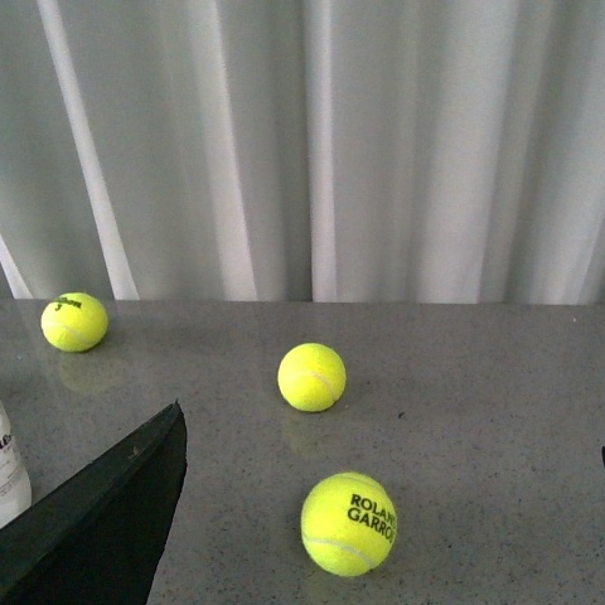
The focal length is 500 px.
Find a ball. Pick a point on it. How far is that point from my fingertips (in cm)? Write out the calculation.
Where the fingertips would meet: at (385, 421), depth ≈ 10.0 cm
Ball: at (349, 522), depth ≈ 33.2 cm
Ahead = object depth - fingertip depth = 33.2 - 10.0 = 23.2 cm
Right of the fingertips ≈ -0.5 cm
Down from the fingertips ≈ 11.9 cm
Distance = √(ahead² + right² + down²) = √(23.2² + (-0.5)² + 11.9²) = 26.1 cm
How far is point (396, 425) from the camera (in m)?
0.494
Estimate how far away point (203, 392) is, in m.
0.534
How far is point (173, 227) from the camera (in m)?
0.683
